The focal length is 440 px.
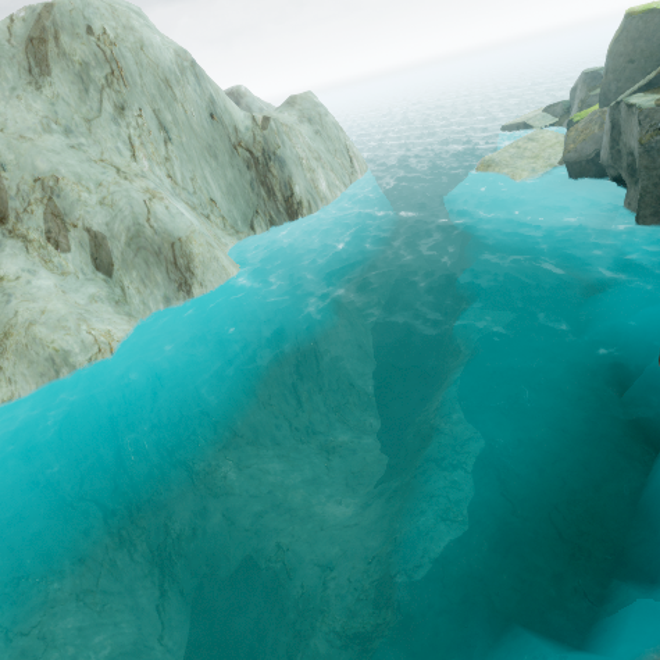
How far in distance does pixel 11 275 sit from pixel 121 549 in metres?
10.7

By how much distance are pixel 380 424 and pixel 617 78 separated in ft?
69.9

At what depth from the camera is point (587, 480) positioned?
490 inches

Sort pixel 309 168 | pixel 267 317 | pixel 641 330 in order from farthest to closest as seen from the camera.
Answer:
pixel 309 168, pixel 267 317, pixel 641 330

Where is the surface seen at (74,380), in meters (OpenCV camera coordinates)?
(-8.94, 1.68, 15.33)

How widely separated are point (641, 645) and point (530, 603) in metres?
4.20

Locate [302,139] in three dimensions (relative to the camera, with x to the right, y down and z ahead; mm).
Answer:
(-1768, -11947, 26716)

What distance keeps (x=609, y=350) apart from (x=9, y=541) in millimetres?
20379

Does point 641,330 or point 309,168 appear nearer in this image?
point 641,330

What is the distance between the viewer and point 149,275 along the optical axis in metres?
18.4

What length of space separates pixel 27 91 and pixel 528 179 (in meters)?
24.8

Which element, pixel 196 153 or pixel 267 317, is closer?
pixel 267 317

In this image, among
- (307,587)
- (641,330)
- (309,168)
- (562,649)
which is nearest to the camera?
(562,649)

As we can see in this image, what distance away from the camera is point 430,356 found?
87.0 feet

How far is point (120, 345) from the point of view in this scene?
16.5 meters

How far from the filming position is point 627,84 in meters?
22.0

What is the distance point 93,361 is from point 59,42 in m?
16.0

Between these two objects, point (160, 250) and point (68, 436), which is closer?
point (68, 436)

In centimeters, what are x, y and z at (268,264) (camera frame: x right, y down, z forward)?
(-354, -383, 2506)

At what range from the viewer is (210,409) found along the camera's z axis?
17401 millimetres

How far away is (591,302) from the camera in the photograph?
18960mm

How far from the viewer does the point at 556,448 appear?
13523mm

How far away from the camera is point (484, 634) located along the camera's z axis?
31.9ft
